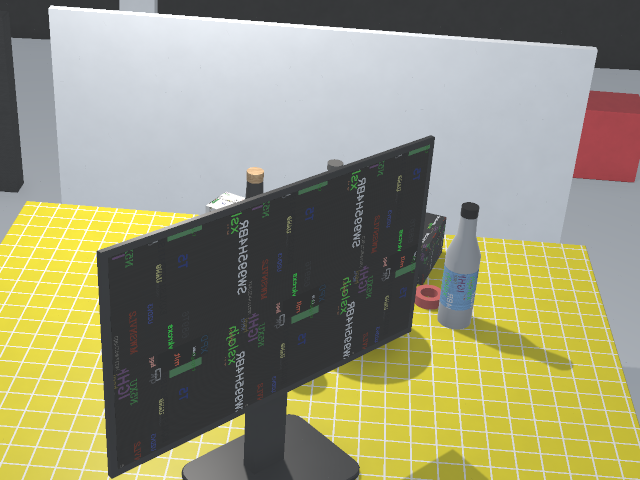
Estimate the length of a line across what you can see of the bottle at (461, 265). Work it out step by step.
True size ~ 5.6 cm
Opposite edges: (445, 263), (478, 268)
Size in pixels = sqrt((478 - 445)**2 + (268 - 263)**2) = 33 px
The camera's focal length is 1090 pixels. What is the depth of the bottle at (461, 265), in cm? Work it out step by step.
Distance from the camera = focal length * true size / size in pixels = 1090 * 5.6 / 33 = 185.0 cm
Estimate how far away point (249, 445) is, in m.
1.547
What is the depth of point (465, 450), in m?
1.648
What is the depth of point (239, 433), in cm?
165.2
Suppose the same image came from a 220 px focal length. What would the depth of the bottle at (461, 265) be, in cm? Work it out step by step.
Distance from the camera = focal length * true size / size in pixels = 220 * 5.6 / 33 = 37.3 cm
